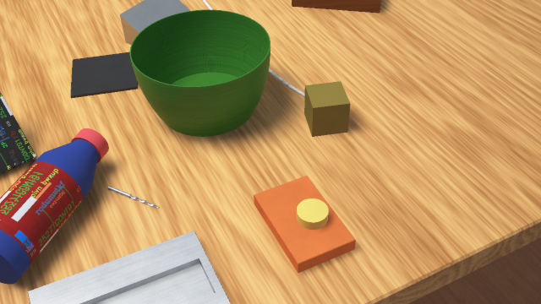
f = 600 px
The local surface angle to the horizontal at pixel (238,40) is 79°.
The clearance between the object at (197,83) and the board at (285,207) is 3 inches.
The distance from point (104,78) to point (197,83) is 4 inches.
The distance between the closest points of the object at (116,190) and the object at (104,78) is 6 inches.
